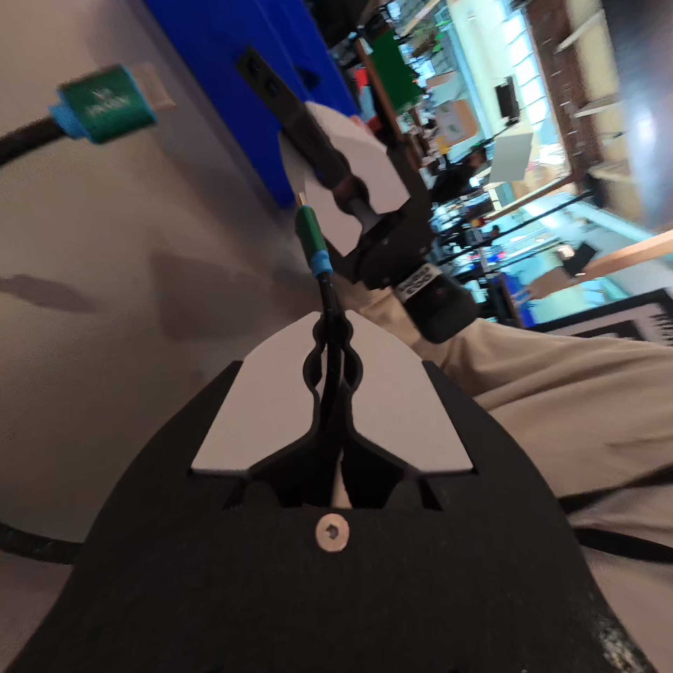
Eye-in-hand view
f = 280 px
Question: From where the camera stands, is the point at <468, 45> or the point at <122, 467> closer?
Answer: point at <122, 467>

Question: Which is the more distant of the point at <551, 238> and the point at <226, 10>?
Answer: point at <551, 238>

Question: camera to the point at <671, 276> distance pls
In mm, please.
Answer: 3529

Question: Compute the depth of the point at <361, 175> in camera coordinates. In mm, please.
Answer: 186

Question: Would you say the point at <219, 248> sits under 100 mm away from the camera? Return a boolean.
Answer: false

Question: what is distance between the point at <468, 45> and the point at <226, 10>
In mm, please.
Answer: 6504

